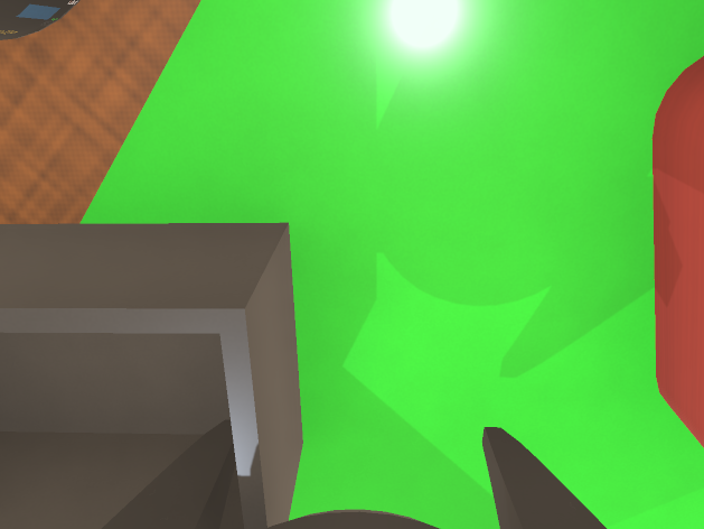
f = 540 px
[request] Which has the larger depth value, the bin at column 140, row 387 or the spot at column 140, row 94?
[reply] bin at column 140, row 387
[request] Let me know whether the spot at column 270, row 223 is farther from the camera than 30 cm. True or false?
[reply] False
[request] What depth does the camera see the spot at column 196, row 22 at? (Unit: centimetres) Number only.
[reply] 13.4
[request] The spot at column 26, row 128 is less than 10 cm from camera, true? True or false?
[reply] False
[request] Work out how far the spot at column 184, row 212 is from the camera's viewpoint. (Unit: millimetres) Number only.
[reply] 153
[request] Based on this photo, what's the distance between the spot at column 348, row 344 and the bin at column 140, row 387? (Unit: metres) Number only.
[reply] 0.068
